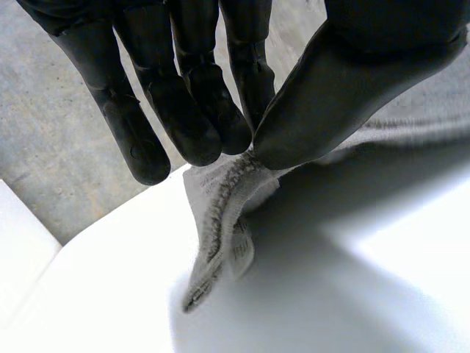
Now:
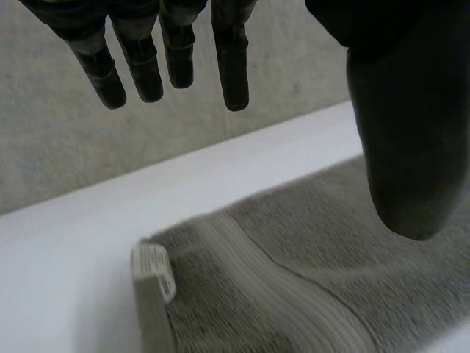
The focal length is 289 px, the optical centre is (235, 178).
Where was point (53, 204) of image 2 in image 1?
[146, 194]
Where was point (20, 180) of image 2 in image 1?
[113, 179]
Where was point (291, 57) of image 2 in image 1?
out of view
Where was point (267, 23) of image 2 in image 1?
out of view
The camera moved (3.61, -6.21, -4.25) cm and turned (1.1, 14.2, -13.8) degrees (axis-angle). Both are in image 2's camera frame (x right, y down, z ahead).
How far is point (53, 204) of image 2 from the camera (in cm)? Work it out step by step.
Match in image 1: (146, 194)
Lens distortion: small
With the camera's turn undone = (146, 194) rotated by (-1.1, -14.2, 13.8) degrees = (58, 168)
Disparity in y = 168 - 204 = -36 px
Pixels from centre = 168 - 178 = -10 px
Depth = (focal length · move down - pixels from centre · move ahead) / disparity = (289 · (-6.21) - (-10) · (-4.25)) / (-36) = (-1794.69 - 42.5) / (-36) = -1837.19 / (-36) = 51.0 cm
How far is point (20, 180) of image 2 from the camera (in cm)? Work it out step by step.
Match in image 1: (113, 179)
Lens distortion: small
With the camera's turn undone = (113, 179) rotated by (-1.1, -14.2, 13.8) degrees = (21, 142)
Disparity in y = 142 - 180 = -38 px
Pixels from centre = 142 - 178 = -36 px
Depth = (focal length · move down - pixels from centre · move ahead) / disparity = (289 · (-6.21) - (-36) · (-4.25)) / (-38) = (-1794.69 - 153) / (-38) = -1947.69 / (-38) = 51.3 cm
